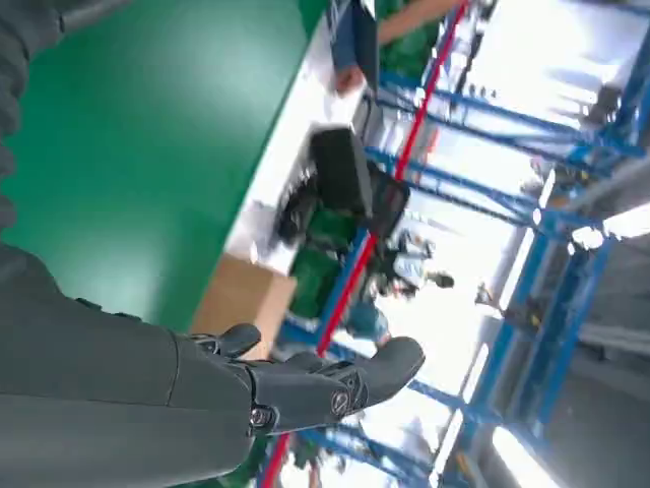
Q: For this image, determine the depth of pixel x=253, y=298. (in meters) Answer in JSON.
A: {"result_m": 0.82}
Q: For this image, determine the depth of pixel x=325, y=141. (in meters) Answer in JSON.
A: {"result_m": 1.09}
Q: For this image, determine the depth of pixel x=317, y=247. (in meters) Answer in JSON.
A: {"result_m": 2.57}
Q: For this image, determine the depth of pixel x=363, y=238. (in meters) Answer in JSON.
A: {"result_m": 2.46}
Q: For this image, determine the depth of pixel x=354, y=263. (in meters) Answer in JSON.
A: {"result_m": 2.46}
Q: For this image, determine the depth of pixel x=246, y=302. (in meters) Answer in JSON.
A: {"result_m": 0.82}
